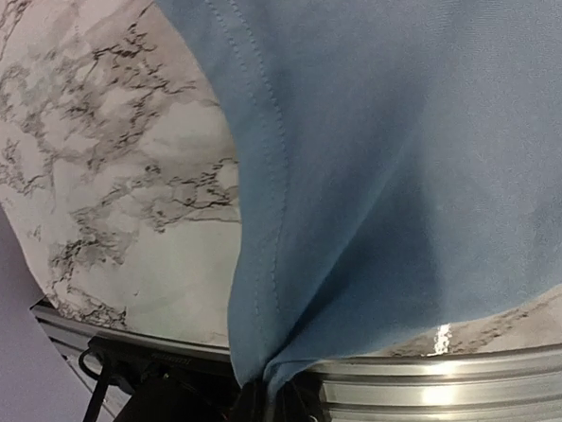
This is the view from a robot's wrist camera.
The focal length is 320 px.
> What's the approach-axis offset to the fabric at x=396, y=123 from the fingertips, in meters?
0.029 m ahead.
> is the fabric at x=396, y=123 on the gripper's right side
Yes
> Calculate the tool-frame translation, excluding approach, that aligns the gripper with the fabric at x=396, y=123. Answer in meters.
Go 0.037 m right and 0.080 m up.
